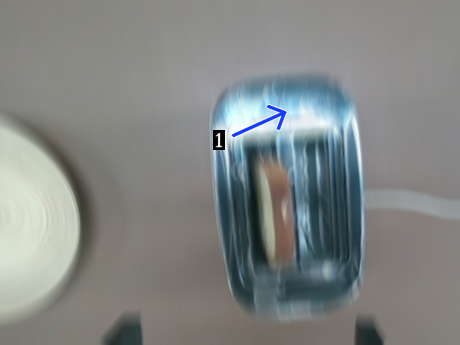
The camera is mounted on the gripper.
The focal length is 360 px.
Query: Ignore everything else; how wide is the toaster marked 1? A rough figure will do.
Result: Around 16 centimeters
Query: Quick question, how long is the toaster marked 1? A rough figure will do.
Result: Around 25 centimeters
